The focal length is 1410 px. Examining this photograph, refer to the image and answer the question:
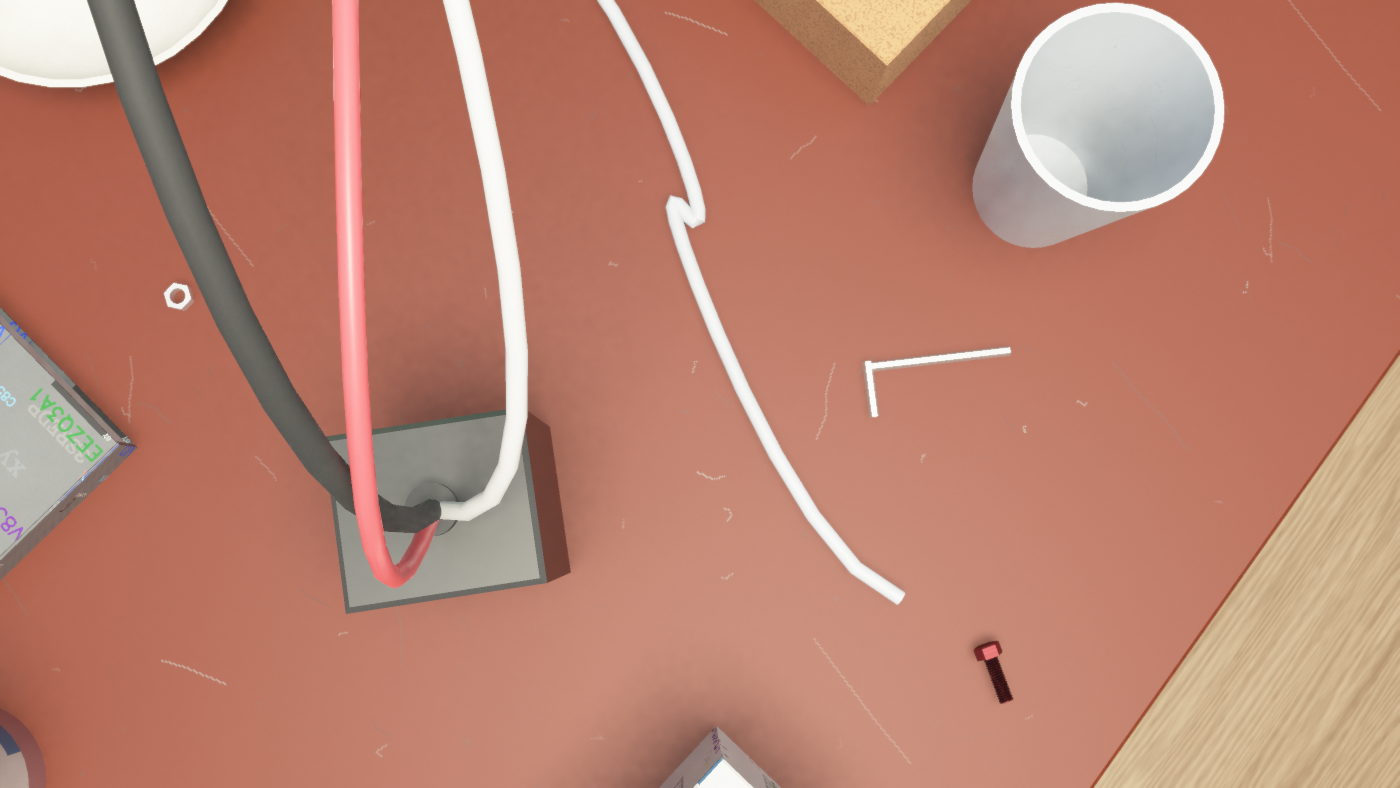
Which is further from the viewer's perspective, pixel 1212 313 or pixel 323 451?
pixel 1212 313

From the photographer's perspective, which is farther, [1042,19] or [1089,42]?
[1042,19]

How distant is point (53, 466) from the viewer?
546mm

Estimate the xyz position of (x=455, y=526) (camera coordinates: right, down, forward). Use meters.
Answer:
(-0.080, 0.043, 0.463)

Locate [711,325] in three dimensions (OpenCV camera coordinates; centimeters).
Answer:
(0.5, -2.7, 56.8)

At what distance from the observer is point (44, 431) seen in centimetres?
54.7

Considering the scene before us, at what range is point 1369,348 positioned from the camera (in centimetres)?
57.6

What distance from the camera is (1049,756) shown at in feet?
1.835

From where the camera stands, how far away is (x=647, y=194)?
578 mm

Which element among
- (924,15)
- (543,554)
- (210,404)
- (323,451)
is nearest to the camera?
(323,451)

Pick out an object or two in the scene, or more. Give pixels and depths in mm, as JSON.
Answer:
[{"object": "hex key", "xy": [921, 361], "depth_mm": 569}, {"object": "nut", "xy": [172, 293], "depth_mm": 569}]

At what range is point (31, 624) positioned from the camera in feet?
1.835

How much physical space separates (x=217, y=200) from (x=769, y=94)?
22.9cm

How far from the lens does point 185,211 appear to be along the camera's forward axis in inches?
10.10

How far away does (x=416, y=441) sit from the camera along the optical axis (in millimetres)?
465

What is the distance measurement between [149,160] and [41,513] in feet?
1.123

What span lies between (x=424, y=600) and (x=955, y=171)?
278mm

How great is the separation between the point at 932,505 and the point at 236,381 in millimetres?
284
